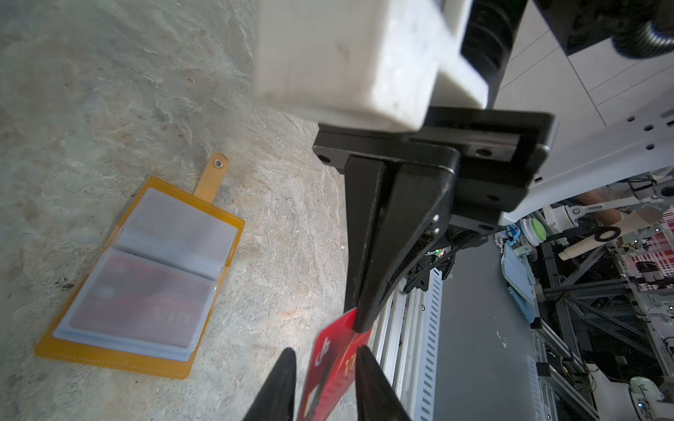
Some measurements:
What's the z-distance of pixel [333, 236] from the camera (cm)? Format: JSON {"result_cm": 37.0}
does pixel [213, 129] sit closer to the lens than pixel [362, 363] does
Format: JSON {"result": false}
the camera and pixel [220, 182] more than 21 centimetres apart? Format: JSON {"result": true}
Which one is more in the foreground, pixel [74, 95] or pixel [237, 81]? Format: JSON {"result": "pixel [74, 95]"}
